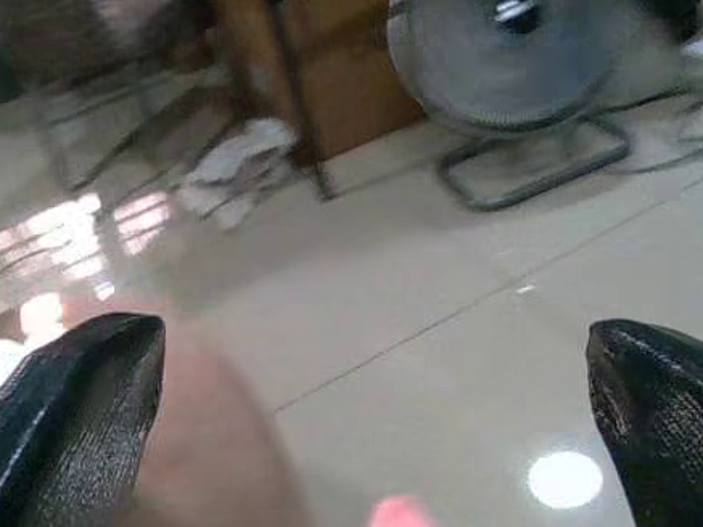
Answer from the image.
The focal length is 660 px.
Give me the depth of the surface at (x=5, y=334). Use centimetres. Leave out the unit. 80.0
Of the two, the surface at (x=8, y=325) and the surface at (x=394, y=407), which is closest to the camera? surface at (x=8, y=325)
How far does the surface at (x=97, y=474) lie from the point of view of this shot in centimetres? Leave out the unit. 7.7
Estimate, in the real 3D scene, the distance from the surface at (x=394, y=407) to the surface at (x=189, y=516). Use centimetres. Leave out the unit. 52.4
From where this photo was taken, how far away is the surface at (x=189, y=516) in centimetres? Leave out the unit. 51.2
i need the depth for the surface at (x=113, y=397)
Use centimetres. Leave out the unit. 8.2
